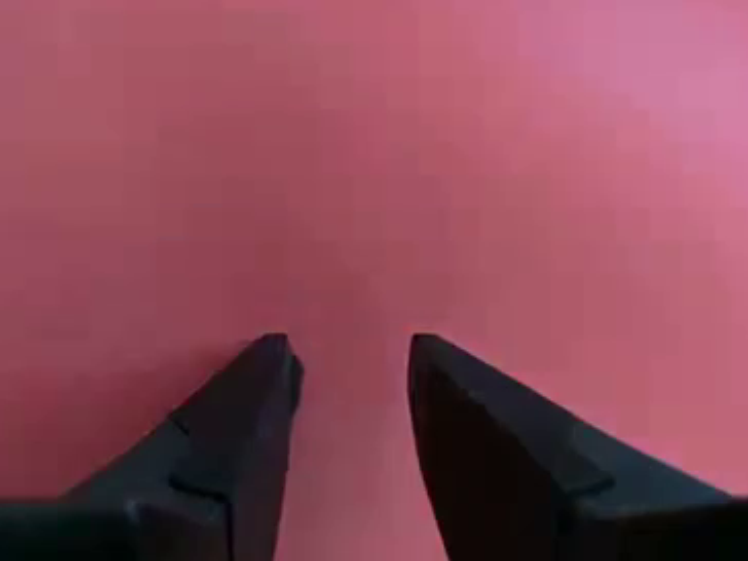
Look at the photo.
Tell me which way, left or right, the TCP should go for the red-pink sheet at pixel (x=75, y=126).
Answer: left
